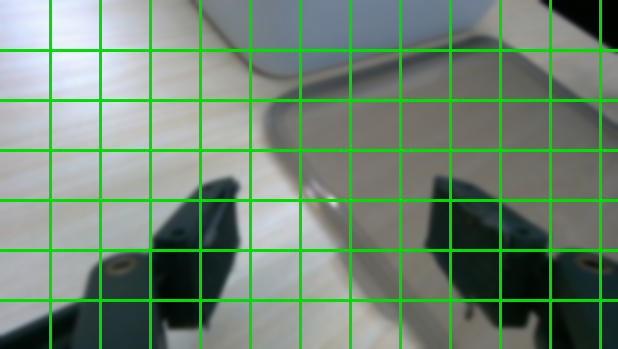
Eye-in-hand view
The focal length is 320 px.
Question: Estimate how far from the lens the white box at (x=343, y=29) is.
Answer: approx. 20.4 cm

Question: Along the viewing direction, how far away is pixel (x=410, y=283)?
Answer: approx. 15.6 cm

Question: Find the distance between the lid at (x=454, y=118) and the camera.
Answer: approx. 24.4 cm

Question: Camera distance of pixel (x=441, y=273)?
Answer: approx. 16.3 cm

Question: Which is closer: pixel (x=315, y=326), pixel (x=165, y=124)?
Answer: pixel (x=315, y=326)

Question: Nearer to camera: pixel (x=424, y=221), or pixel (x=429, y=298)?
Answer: pixel (x=429, y=298)

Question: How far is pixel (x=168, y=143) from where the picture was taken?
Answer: approx. 16.5 cm

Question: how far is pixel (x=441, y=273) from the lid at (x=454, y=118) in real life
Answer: approx. 13.2 cm

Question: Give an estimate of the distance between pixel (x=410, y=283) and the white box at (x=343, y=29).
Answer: approx. 15.8 cm

